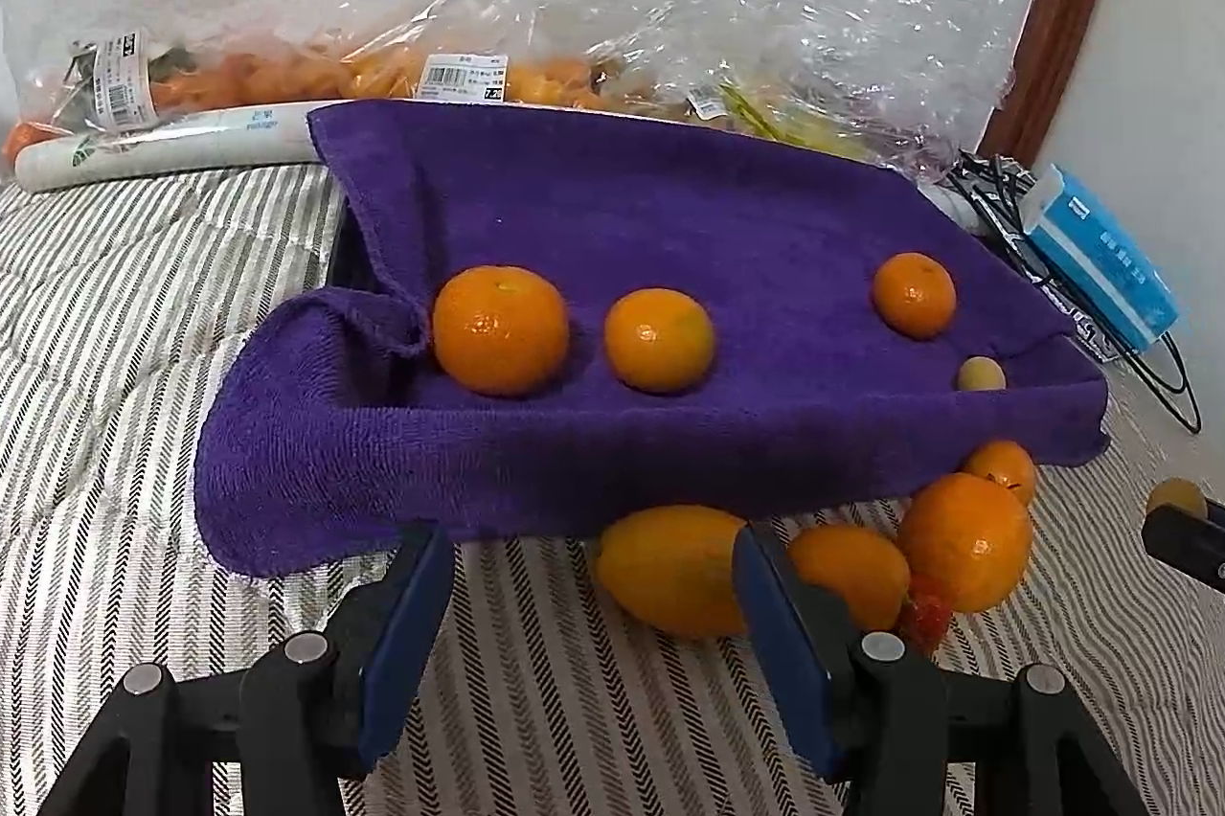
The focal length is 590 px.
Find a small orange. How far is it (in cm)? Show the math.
Pixel: (499, 324)
Edges: (432, 330), (568, 330)
Span in pixels = 568 - 432 = 136 px
True span: about 4.0 cm
Distance from the camera = focal length * true span / span in pixels = 590 * 4.0 / 136 = 17.4 cm
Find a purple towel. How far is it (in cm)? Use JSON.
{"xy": [334, 436], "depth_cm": 11.7}
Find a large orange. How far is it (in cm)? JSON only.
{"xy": [963, 535], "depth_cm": 13.7}
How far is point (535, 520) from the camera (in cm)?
14.4
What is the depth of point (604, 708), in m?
0.12
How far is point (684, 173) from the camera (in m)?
0.30
